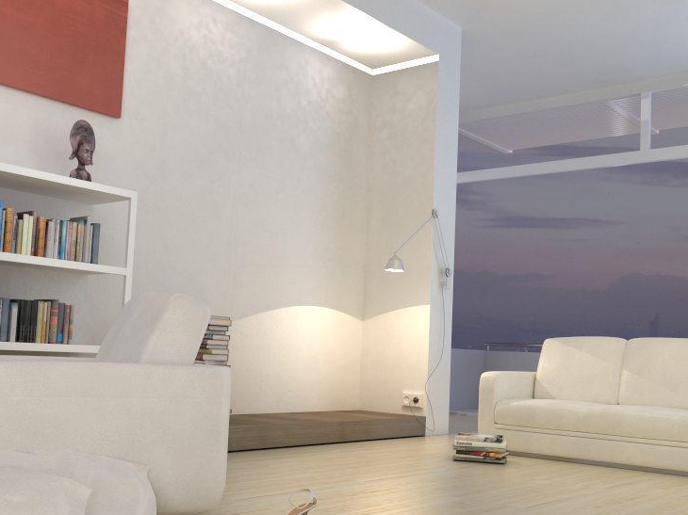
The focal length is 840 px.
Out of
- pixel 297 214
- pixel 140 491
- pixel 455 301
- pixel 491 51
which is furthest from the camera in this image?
pixel 455 301

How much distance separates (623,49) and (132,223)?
5.10 m

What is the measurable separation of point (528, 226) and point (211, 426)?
1117 centimetres

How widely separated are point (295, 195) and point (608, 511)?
385 cm

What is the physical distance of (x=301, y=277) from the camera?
22.3ft

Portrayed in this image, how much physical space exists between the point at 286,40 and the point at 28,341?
3405 millimetres

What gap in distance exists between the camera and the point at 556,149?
1408cm

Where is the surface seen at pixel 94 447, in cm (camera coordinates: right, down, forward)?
(-81, 62, 271)

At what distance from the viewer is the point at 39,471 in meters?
2.58

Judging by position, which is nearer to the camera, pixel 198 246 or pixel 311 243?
pixel 198 246

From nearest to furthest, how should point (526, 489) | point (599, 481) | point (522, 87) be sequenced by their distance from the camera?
point (526, 489)
point (599, 481)
point (522, 87)

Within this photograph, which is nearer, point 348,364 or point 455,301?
point 348,364

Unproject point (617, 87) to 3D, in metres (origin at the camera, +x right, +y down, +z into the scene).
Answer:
(2.88, -1.79, 8.86)

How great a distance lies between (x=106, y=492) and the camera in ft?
8.64

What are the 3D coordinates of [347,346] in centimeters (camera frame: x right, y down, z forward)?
(3, 77, 721)

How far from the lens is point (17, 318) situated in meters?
4.46

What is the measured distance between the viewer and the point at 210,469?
2921mm

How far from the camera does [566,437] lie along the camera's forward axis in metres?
5.47

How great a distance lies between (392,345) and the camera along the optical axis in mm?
7151

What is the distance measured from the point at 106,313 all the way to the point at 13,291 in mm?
652

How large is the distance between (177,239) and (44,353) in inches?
49.5

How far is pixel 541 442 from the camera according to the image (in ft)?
18.3
